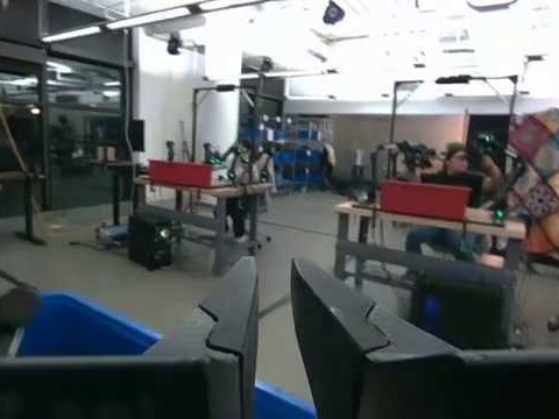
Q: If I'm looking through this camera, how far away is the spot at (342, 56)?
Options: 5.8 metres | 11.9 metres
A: 5.8 metres
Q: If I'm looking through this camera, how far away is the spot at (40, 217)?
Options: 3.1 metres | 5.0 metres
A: 5.0 metres
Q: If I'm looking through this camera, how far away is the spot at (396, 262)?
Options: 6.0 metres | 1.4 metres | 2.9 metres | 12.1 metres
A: 2.9 metres
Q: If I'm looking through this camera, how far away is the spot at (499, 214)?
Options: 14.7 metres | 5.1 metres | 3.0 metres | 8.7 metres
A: 3.0 metres
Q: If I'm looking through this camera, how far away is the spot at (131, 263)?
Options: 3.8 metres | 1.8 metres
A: 3.8 metres
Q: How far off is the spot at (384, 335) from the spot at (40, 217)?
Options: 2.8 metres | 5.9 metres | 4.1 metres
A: 5.9 metres
